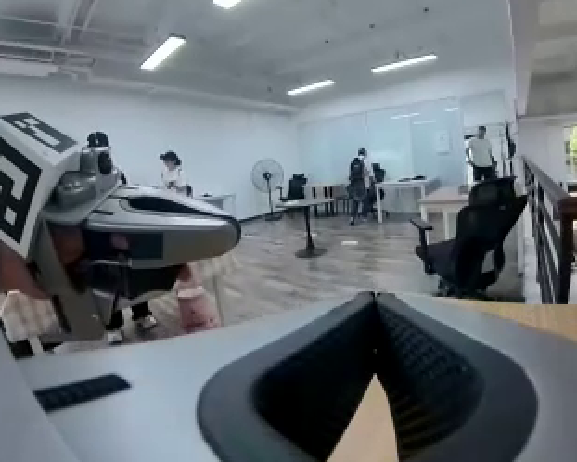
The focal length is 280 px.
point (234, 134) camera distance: 6.78 m
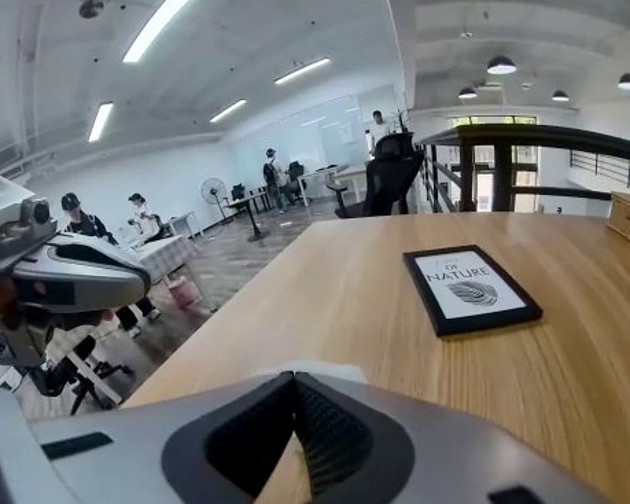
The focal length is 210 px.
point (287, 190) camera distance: 5.70 m
